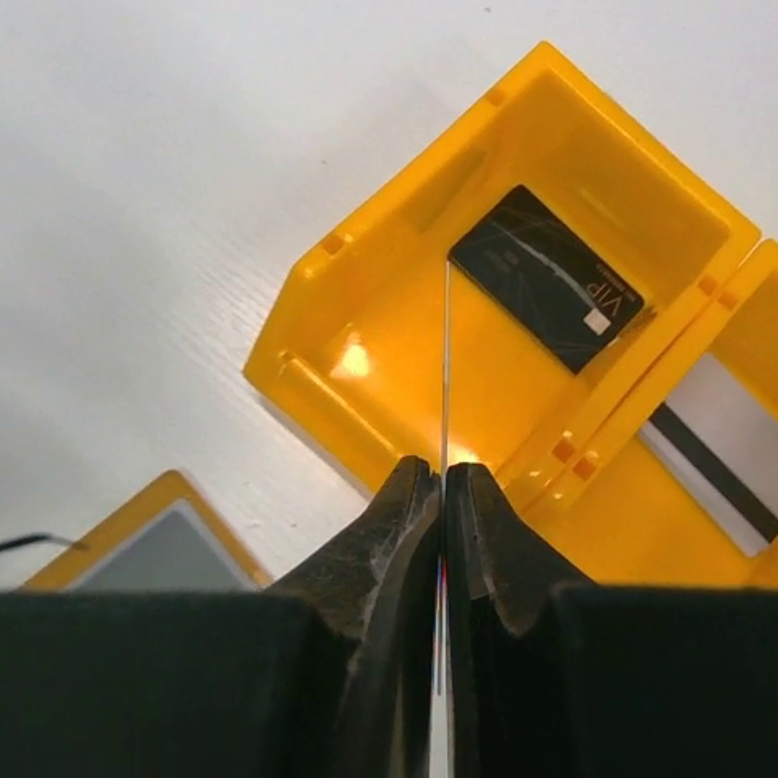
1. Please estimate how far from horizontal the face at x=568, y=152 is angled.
About 86 degrees.
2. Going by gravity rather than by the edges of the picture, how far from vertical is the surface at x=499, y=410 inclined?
About 90 degrees.
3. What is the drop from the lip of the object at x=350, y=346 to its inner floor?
About 7.7 centimetres.
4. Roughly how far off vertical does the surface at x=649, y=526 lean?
About 89 degrees.
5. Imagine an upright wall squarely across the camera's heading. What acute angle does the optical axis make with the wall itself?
About 11 degrees.
